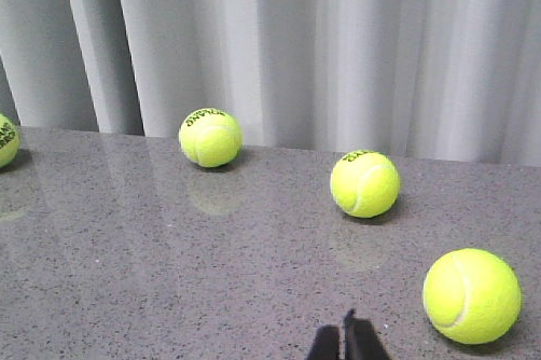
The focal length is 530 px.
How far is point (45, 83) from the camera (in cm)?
70.1
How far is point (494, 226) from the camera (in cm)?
52.0
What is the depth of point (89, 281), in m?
0.437
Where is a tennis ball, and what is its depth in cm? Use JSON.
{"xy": [472, 293], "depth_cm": 35.3}
